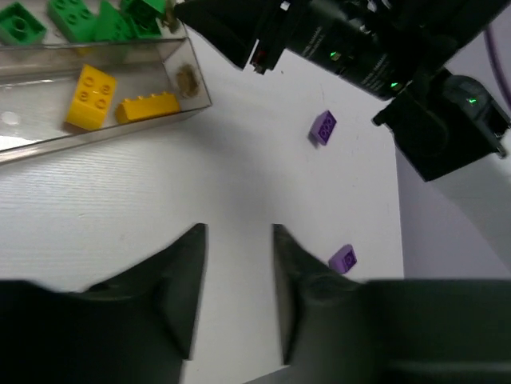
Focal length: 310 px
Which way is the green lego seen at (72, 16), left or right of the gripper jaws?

left

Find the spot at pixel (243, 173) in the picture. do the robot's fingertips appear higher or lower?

lower

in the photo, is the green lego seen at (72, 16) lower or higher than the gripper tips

higher

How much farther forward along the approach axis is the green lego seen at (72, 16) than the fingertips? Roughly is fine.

258 millimeters

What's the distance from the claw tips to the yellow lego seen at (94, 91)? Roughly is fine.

245 millimeters

